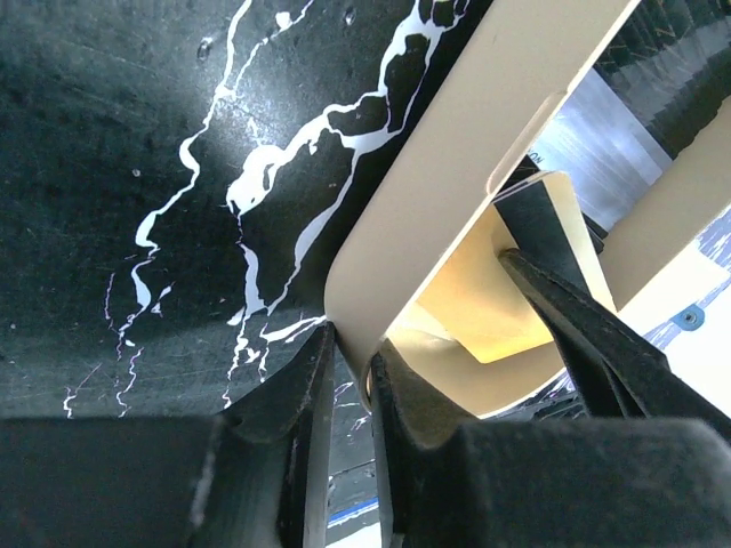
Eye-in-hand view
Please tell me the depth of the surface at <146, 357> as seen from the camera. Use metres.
I'd estimate 0.135 m.
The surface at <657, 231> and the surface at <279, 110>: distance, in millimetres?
They're about 149 mm apart.
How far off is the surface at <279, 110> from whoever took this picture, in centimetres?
10.7 cm or so.
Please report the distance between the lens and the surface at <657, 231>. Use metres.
0.169 m or so.
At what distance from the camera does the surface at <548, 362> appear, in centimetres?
The camera is 18.2 cm from the surface at <548, 362>.
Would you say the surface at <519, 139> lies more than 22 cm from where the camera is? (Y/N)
N
